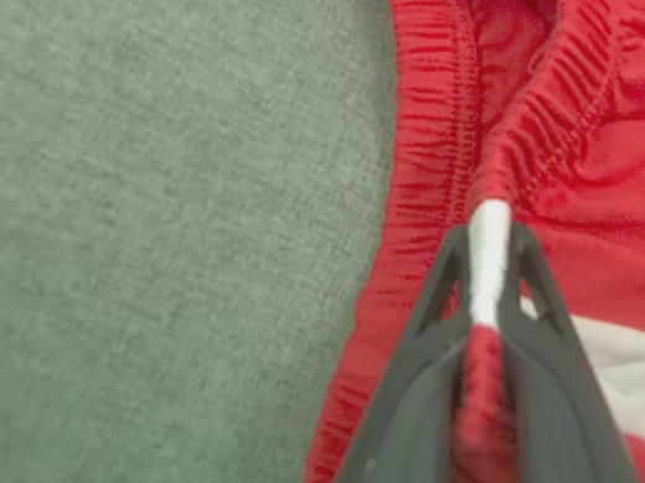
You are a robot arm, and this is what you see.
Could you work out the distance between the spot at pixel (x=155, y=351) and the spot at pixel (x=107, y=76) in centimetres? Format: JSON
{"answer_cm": 5.5}
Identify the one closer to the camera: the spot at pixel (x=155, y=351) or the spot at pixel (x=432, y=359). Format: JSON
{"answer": "spot at pixel (x=432, y=359)"}
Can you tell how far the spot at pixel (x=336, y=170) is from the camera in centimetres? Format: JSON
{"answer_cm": 13.2}
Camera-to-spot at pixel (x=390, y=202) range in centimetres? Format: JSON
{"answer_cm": 13.1}
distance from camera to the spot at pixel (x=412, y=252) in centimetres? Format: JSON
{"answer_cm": 12.2}
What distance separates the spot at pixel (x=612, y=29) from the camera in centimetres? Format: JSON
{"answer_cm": 12.0}
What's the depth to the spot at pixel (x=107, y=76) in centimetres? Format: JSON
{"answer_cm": 12.9}
